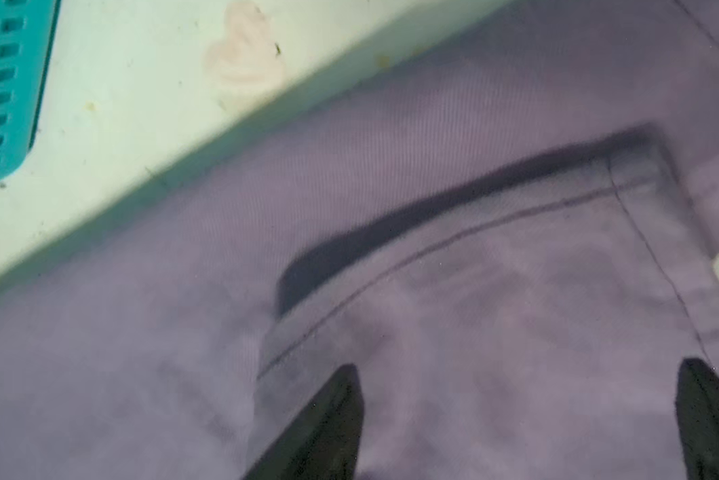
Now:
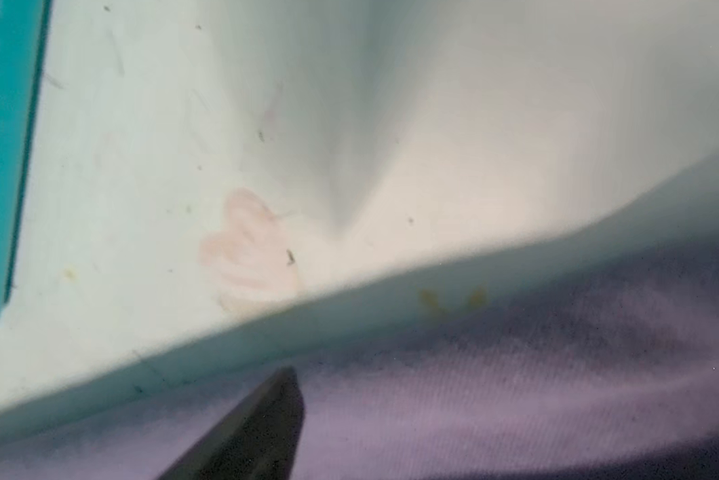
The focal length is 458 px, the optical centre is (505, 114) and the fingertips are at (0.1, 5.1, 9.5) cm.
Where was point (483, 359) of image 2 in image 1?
[420, 102]
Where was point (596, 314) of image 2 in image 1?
[498, 45]
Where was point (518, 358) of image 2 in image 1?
[445, 95]
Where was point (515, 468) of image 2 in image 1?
[444, 187]
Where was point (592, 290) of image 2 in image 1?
[494, 28]
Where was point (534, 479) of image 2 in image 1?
[456, 191]
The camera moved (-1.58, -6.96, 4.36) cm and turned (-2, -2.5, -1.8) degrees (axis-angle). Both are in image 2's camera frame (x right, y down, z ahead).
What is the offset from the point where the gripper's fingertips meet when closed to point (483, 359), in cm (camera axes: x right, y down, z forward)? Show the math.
Same point in image 1: (420, 102)
Lens distortion: small
Corrected for the turn = (420, 102) rotated by (2, 2.5, 1.8) degrees = (441, 84)
Shift in y = 84 − 359 = -275 px
Pixels from centre = 84 − 114 = -30 px
Depth = (focal length × move down − pixels from centre × move ahead) ÷ shift = (458 × (-6.96) − (-30) × 4.36) ÷ (-275) = (-3187.68 − (-130.8)) ÷ (-275) = -3056.88 ÷ (-275) = 11.1 cm
Right of the camera ≈ -0.5 cm
Down from the camera ≈ 5.5 cm
From the fingertips = (right, down, depth) − fingertips = (-0.5, 5.5, 11.1) − (0.1, 5.1, 9.5) = (-0.6, 0.4, 1.6) cm
Between the fingers? maybe
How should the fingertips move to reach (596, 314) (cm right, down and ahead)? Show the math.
Same point in image 1: (498, 45)
Lens distortion: small
Corrected for the turn = (498, 45) rotated by (2, 2.5, 1.8) degrees = (520, 29)
Shift in y = 29 − 314 = -285 px
Pixels from centre = 29 − 114 = -85 px
Depth = (focal length × move down − pixels from centre × move ahead) ÷ shift = (458 × (-6.96) − (-85) × 4.36) ÷ (-285) = (-3187.68 − (-370.6)) ÷ (-285) = -2817.08 ÷ (-285) = 9.9 cm
Right of the camera ≈ 2.0 cm
Down from the camera ≈ 4.0 cm
From the fingertips = (right, down, depth) − fingertips = (2.0, 4.0, 9.9) − (0.1, 5.1, 9.5) = (1.9, -1.1, 0.4) cm
Between the fingers? maybe
